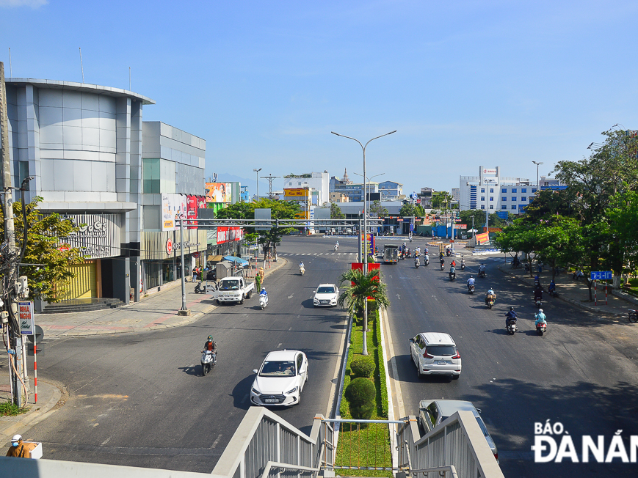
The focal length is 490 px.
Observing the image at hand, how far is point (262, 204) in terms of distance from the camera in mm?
62358

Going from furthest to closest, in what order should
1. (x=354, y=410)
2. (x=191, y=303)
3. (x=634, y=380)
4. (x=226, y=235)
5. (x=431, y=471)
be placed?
(x=226, y=235), (x=191, y=303), (x=634, y=380), (x=354, y=410), (x=431, y=471)

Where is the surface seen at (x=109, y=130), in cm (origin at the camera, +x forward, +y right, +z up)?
(3218, -1369, 709)

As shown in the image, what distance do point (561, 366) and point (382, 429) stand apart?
956cm

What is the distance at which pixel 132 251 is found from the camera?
33.7 metres

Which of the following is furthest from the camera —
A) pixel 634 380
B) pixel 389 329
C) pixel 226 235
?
pixel 226 235

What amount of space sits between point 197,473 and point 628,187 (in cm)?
4034

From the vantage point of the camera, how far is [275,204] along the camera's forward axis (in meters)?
67.6

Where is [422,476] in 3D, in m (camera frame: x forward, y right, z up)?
(7.18, 1.54, -3.53)

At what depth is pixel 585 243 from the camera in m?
33.6

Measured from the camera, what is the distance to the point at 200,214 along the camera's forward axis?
1387 inches

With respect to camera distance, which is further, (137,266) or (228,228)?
(228,228)

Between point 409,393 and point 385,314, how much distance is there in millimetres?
13131

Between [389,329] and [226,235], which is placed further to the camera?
[226,235]

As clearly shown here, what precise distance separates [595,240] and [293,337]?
2308 centimetres

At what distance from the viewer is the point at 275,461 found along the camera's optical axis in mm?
5373

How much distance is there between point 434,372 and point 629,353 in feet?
32.4

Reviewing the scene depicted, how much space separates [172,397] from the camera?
15.7m

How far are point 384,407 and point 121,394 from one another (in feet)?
28.5

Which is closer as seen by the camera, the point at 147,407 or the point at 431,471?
the point at 431,471

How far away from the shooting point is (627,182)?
37466 millimetres

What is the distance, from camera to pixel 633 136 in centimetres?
4145

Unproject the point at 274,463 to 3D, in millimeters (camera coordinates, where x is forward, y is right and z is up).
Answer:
(5212, -470, -2408)
